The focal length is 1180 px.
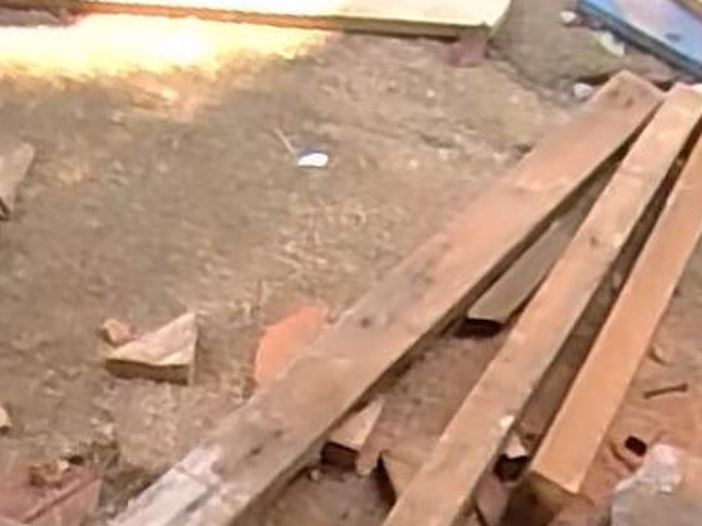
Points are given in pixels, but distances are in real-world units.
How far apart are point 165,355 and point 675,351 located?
0.446m

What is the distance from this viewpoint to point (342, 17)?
1354 millimetres

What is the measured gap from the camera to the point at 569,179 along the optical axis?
113.7 cm

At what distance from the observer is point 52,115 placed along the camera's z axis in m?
1.188

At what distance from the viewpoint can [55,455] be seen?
2.977 ft

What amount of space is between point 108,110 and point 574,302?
0.520m

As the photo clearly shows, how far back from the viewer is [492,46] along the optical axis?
1390mm

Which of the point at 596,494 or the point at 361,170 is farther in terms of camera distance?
the point at 361,170

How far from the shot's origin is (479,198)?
44.87 inches

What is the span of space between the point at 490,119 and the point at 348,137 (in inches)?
6.27

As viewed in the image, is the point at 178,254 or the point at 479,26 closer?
the point at 178,254

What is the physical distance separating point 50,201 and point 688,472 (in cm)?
61.9

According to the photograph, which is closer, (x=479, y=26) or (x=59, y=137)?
(x=59, y=137)

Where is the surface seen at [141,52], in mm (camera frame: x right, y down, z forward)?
(-232, -233, 1305)

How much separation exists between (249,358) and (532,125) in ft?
1.524

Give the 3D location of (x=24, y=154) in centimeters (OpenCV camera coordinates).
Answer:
(-31.6, -10.5, 113.2)

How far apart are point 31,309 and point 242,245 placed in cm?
20.0

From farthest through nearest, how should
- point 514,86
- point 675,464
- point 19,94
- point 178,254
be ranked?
point 514,86
point 19,94
point 178,254
point 675,464

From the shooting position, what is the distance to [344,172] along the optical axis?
1.189 metres

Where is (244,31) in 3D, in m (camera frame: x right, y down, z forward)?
(-0.121, -0.260, 1.336)

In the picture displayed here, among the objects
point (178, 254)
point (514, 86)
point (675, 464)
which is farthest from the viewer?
point (514, 86)

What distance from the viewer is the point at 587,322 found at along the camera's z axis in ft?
3.374

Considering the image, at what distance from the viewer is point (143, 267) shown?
106.9 centimetres
